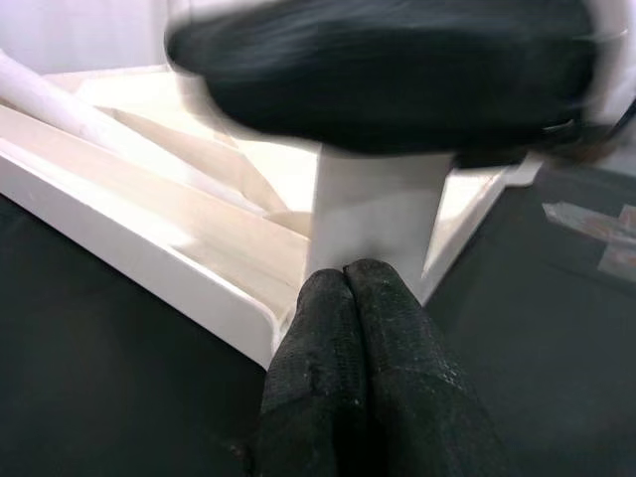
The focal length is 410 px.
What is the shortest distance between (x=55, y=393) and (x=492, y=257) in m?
0.263

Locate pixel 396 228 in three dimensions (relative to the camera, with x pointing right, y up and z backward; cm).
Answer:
(2.0, 0.3, -11.1)

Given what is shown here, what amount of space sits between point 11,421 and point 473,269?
252 millimetres

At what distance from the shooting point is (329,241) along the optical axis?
0.372ft

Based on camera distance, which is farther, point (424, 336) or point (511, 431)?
point (511, 431)

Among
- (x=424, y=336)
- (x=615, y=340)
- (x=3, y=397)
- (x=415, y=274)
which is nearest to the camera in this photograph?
(x=424, y=336)

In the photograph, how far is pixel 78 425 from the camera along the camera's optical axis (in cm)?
15.1

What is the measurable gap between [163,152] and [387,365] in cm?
24.7

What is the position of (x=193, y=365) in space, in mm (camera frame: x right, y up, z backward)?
(-57, -56, -179)

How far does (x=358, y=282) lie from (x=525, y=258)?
245 mm

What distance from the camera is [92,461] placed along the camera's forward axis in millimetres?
141

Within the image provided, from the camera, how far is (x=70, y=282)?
0.218 metres

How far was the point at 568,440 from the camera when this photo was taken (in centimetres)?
16.6

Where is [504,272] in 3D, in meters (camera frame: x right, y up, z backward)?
(0.122, -0.023, -0.269)

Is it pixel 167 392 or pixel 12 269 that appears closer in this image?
pixel 167 392

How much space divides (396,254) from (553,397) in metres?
0.129

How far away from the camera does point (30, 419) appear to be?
0.501ft

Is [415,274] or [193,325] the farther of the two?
[193,325]

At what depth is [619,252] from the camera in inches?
12.07

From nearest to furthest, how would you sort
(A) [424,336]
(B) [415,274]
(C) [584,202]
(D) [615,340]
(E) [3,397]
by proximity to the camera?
(A) [424,336] → (B) [415,274] → (E) [3,397] → (D) [615,340] → (C) [584,202]

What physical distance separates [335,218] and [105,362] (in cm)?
13.3

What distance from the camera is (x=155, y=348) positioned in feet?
0.607

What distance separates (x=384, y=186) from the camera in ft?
0.346
